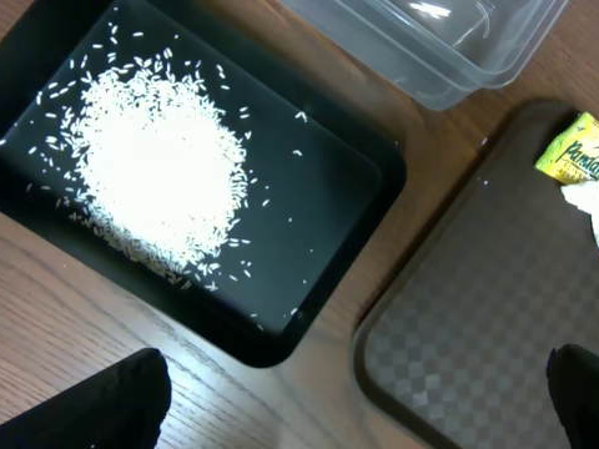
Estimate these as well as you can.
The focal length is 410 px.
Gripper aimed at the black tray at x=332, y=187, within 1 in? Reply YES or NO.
NO

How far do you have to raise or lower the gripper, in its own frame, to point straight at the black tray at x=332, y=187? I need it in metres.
0.04 m down

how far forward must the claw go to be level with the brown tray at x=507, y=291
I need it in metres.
approximately 0.21 m

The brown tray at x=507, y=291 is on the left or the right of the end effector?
right

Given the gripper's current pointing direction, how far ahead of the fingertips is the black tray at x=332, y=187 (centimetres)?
approximately 23 cm

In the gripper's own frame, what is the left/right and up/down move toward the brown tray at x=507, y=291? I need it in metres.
0.13 m right, 0.13 m down

